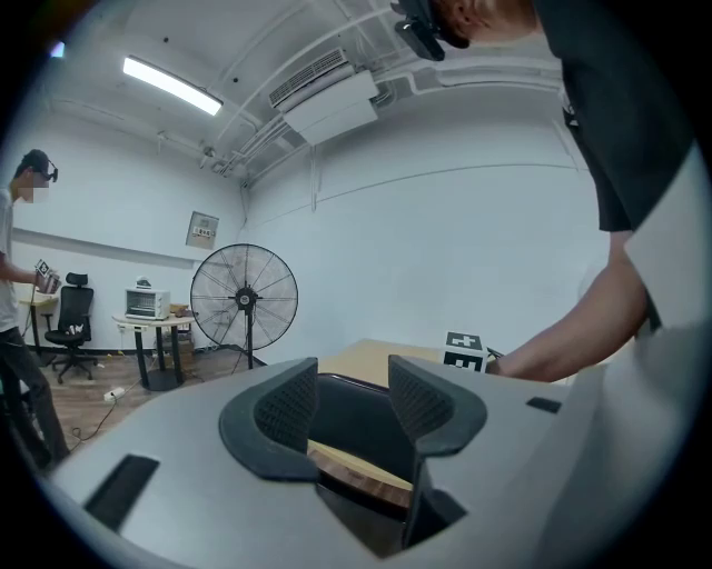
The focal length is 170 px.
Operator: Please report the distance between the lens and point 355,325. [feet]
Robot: 4.9 feet
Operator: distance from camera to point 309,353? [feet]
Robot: 5.6 feet
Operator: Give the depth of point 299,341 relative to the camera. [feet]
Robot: 5.9 feet
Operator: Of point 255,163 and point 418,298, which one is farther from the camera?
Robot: Point 255,163
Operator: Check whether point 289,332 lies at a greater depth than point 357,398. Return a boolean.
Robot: True
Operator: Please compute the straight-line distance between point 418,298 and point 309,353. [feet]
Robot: 4.2 feet
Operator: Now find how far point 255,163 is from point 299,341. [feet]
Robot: 9.9 feet
